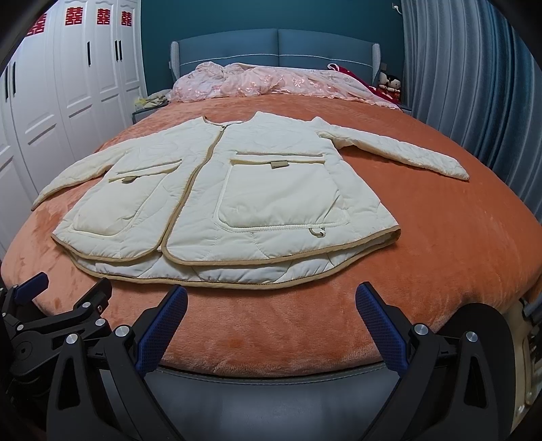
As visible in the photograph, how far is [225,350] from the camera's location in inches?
5.90

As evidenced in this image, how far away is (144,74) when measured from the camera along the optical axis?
1441mm

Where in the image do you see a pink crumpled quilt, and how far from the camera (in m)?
[271,81], 1.171 m

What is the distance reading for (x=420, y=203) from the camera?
28.2 centimetres

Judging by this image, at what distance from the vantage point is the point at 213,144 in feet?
1.415

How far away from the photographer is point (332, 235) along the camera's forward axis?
21.2cm

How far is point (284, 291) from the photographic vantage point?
186mm

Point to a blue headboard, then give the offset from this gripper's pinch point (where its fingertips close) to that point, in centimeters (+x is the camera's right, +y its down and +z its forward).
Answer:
(278, 48), offset (5.1, -158.5, 118.7)

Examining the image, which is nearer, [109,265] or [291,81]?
[109,265]

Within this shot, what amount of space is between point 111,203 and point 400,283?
0.398 m

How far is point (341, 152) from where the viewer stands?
42.2cm

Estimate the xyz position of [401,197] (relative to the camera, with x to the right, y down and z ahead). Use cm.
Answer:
(21.0, -5.1, 29.5)

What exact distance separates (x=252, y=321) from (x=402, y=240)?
19.7cm

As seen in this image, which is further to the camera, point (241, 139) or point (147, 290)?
point (241, 139)

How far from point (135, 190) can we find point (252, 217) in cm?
21.1

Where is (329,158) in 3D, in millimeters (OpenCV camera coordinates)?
(99, -122, 343)

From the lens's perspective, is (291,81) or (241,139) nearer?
(241,139)

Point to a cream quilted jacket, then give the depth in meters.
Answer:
(237, 200), 0.246 meters

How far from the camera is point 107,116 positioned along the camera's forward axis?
3.707ft

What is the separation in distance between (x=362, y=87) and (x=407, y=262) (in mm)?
1561
